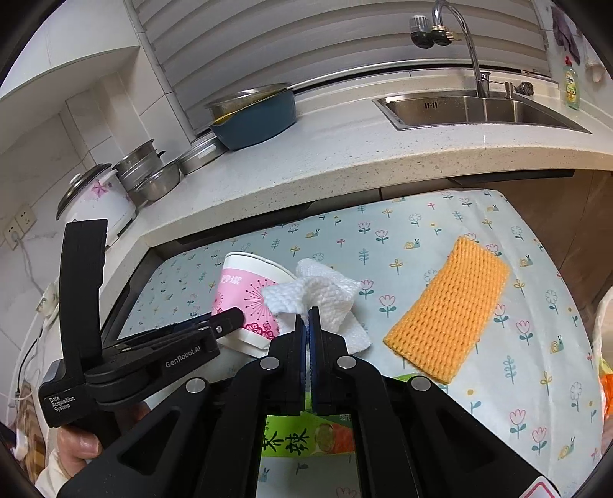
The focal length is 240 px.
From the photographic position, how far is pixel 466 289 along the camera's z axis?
0.557ft

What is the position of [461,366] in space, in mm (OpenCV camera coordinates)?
(118, 83, 141)

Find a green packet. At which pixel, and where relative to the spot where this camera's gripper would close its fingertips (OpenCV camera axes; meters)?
(303,437), offset (-0.004, 0.087, 0.001)

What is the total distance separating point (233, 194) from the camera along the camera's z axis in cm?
36.2

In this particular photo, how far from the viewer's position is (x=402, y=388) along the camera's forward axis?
0.070 m

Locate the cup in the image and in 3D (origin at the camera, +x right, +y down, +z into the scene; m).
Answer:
[245,291], at (-0.055, 0.030, 0.203)

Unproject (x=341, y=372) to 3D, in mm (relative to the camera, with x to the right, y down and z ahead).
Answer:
(12, 39, 75)

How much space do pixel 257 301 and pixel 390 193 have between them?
24.9 centimetres

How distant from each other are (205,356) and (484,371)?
0.195 m

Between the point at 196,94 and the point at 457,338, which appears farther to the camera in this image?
the point at 196,94

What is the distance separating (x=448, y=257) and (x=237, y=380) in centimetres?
22.9

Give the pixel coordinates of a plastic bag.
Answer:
(603,345)

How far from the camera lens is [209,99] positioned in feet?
2.447

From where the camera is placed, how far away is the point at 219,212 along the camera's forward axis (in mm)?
371

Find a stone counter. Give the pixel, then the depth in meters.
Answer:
(345, 161), 0.305 meters

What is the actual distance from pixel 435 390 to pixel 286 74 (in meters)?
0.936

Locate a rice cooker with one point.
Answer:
(100, 199)

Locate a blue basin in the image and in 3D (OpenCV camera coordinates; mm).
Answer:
(253, 119), at (-142, -360, 532)

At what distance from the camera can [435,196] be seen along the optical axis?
29.3 cm

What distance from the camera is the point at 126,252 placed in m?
0.406

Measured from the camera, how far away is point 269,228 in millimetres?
380

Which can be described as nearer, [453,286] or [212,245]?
[453,286]

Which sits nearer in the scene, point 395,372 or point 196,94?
point 395,372
